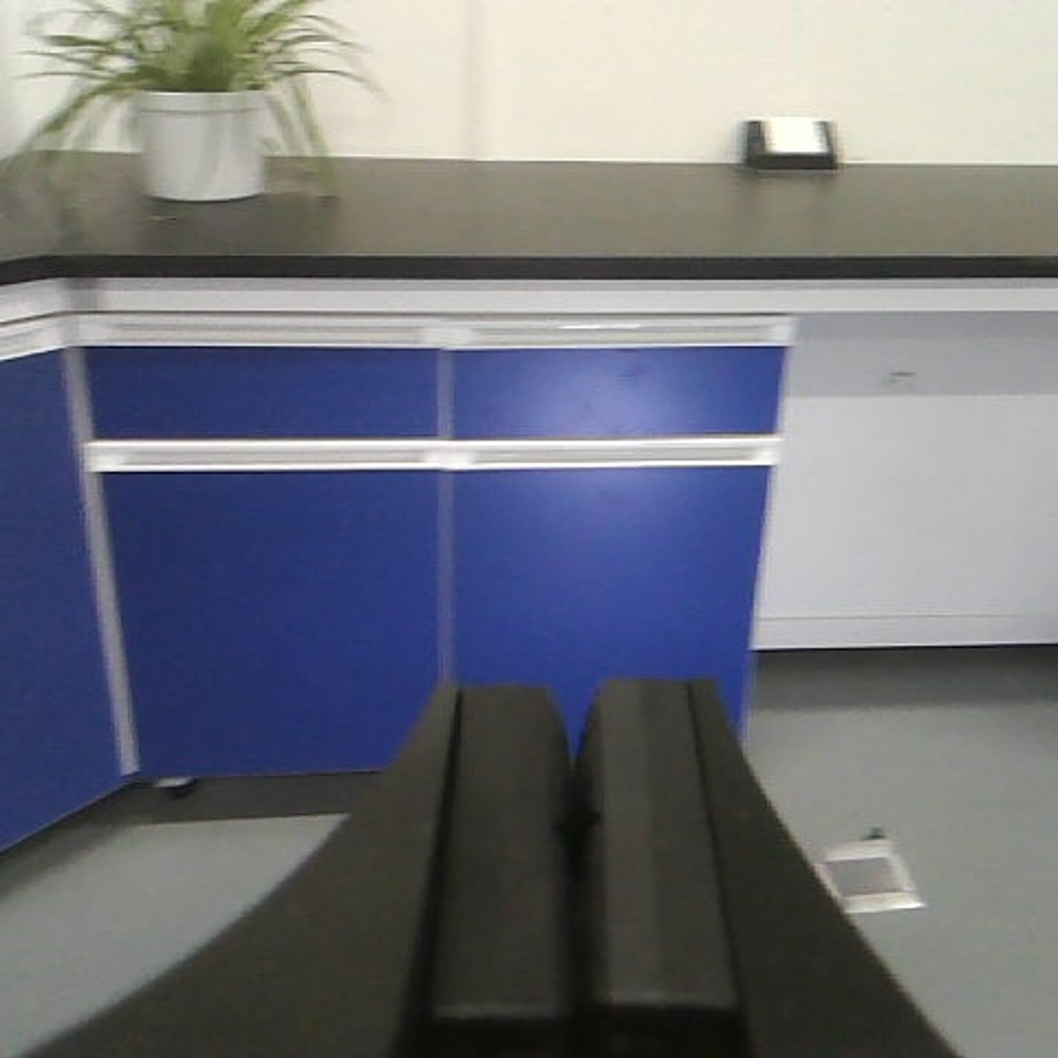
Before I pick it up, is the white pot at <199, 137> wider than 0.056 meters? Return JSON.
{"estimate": true}
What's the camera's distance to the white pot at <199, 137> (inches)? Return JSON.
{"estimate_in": 51.0}
